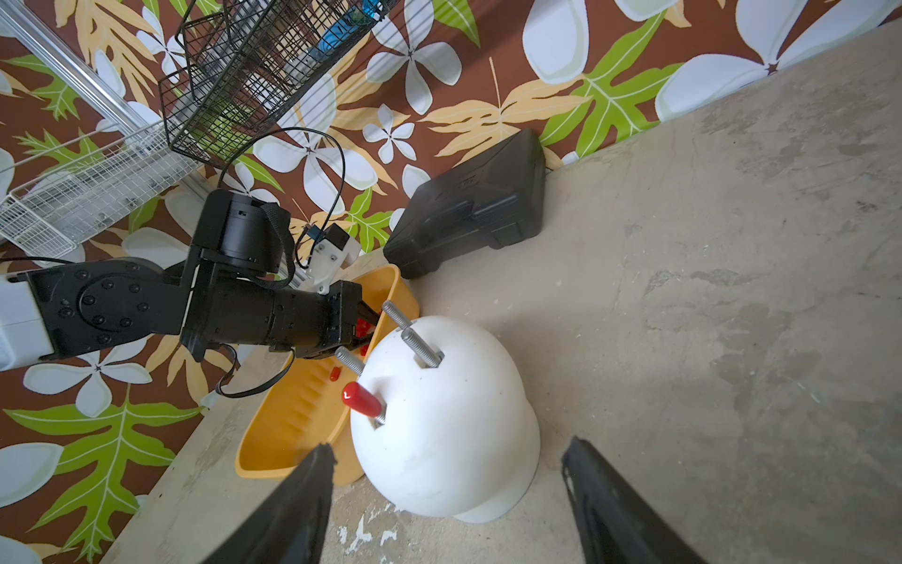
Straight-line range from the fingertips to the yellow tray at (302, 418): 361 millimeters.
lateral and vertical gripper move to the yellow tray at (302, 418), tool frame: Left 183 millimeters and down 226 millimeters.
